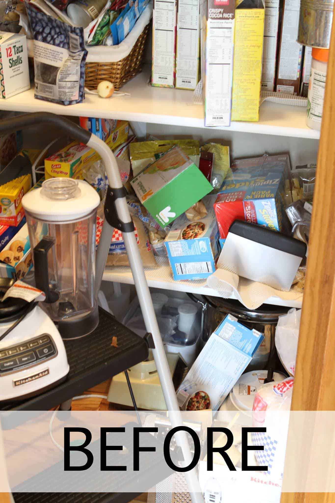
Measured end to end, the blender pitcher is approximately 0.9 ft.
Seen from the camera, the blender pitcher lies at a depth of 4.8 ft.
The yellow glad box at (81, 155) appears at a camera distance of 5.5 ft.
